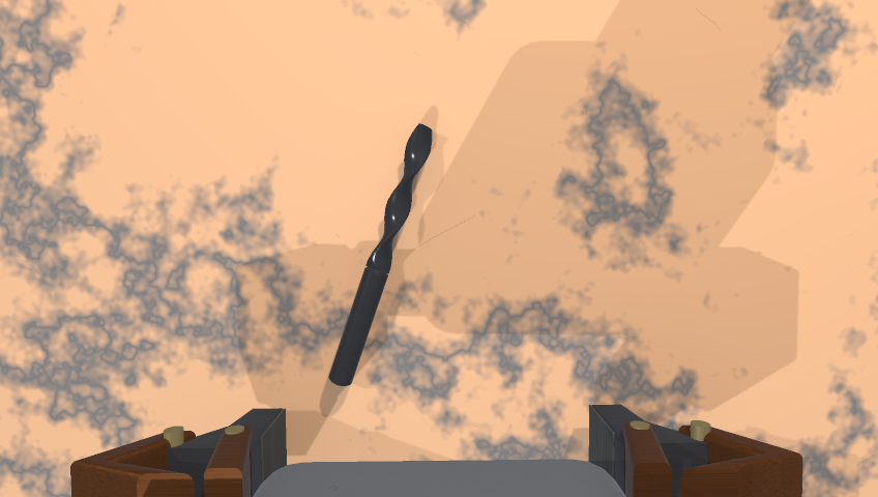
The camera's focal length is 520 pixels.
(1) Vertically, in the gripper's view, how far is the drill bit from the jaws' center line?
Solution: Up by 5 cm.
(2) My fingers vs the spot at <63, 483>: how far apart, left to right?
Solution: Left by 12 cm.
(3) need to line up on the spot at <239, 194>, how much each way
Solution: Left by 6 cm, then up by 7 cm.
